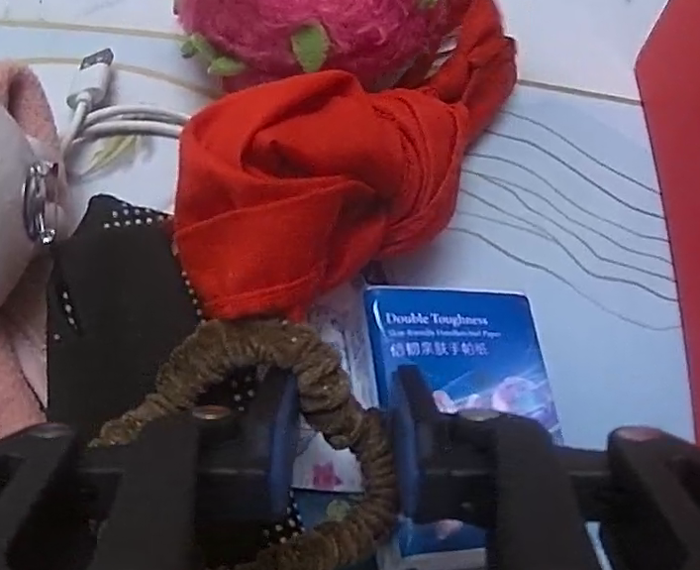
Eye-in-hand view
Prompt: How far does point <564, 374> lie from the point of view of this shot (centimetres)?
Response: About 23.3 cm.

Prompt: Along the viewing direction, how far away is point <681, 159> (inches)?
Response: About 10.3 in.

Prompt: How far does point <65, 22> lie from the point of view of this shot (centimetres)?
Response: About 27.6 cm.

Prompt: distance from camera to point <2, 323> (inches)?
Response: About 6.6 in.

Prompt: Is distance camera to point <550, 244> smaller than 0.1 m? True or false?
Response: False.

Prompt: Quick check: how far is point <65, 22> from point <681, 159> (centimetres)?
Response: About 25.4 cm.

